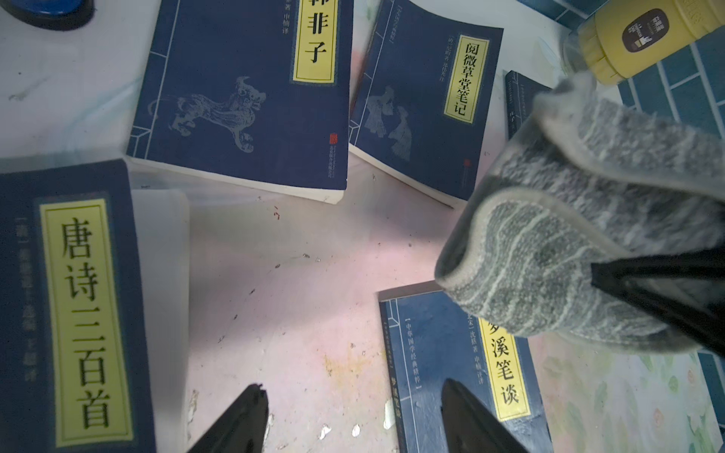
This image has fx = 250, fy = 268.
(1) The spot occupied by the grey striped cloth at <602, 184> is where the cover at <426, 82> needs to end up; what move in the camera's left/right, up/down and forward/back directions gets it there? I need it in cm. Use signs: + is left and up and forward.
Solution: [-1.7, -12.5, -15.6]
(2) Say right or left: where are the gripper jaws relative to the larger book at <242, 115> in the photo?
Solution: right
(3) To put the grey striped cloth at <602, 184> at the larger book, which way in the frame must it move? Answer with up or down.
Solution: up
(4) Advancing 7 cm: do the gripper fingertips pass the larger book? Write 1 for yes and 0 for no.
Solution: 0
